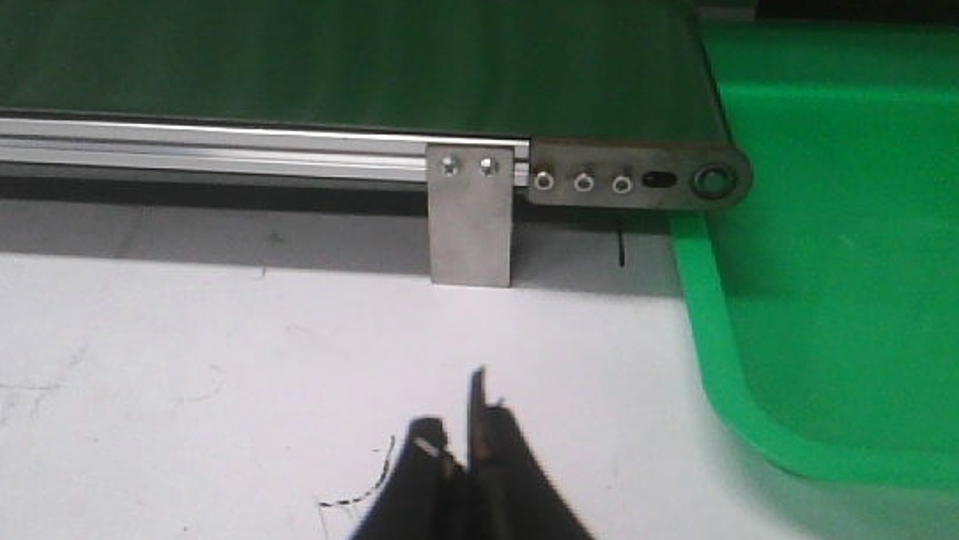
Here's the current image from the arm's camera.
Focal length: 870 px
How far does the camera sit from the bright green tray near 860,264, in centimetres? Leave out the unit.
37.0

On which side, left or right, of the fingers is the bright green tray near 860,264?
right

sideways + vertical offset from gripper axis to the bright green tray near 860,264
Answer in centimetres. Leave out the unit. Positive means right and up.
(16.9, -6.8)

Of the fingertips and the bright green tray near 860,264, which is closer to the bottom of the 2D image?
the fingertips

